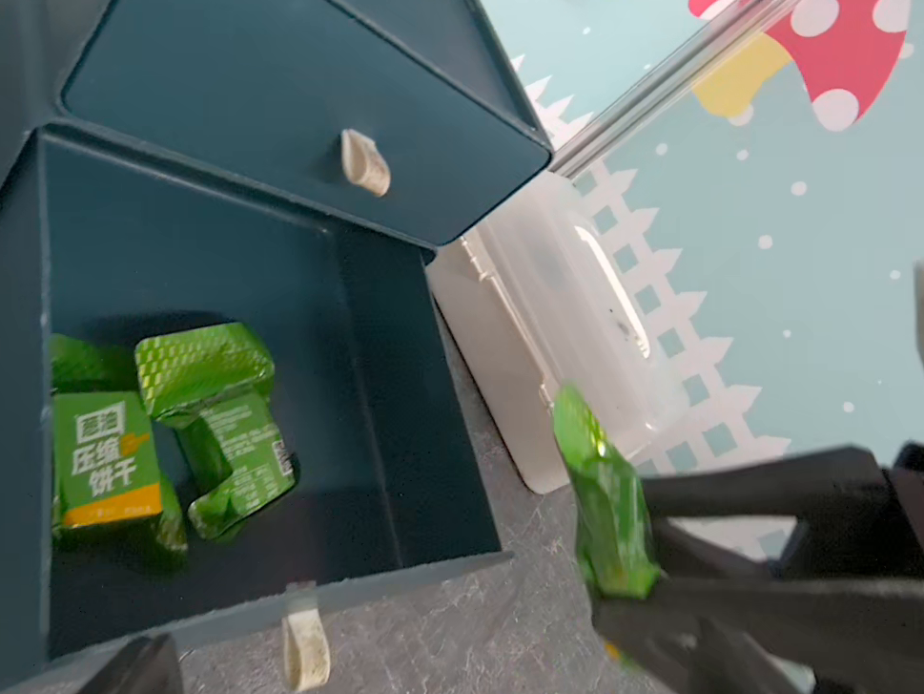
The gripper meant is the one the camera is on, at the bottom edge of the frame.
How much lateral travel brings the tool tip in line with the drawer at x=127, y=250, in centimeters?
12.5 cm to the left

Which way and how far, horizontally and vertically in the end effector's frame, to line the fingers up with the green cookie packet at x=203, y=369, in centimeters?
8.7 cm to the left, 4.3 cm down

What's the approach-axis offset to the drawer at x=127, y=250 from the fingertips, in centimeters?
about 18.9 cm

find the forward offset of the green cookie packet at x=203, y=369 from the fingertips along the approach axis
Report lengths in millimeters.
about 152 mm

